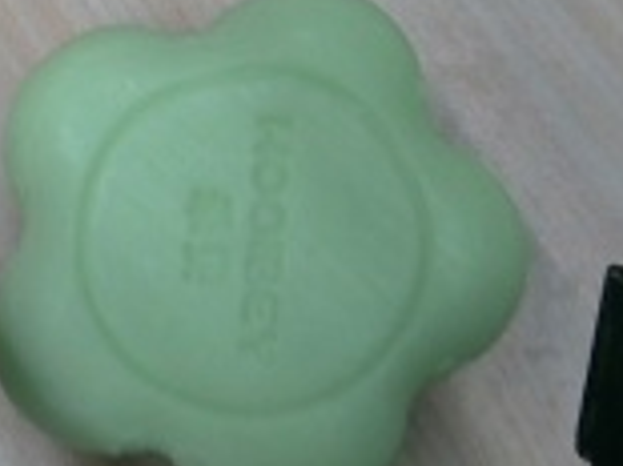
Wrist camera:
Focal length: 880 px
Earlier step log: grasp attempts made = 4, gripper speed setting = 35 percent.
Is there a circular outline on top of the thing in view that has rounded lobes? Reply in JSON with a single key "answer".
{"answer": "yes"}
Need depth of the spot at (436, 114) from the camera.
13.8cm.
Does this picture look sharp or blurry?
Rather blurry
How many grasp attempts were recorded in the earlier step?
4 attempts
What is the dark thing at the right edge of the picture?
It is a black object with a straight, slanted edge, only partly in view, and may be part of the gripper.
